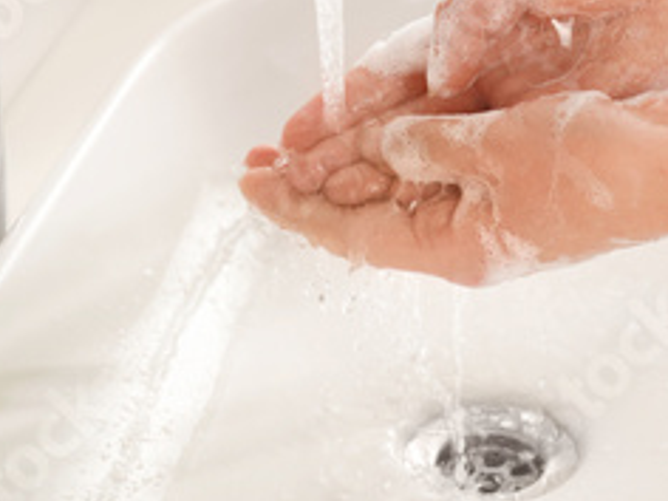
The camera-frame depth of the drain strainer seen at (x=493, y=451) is 103.9 centimetres.
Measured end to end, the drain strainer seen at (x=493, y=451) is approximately 6.6 centimetres.
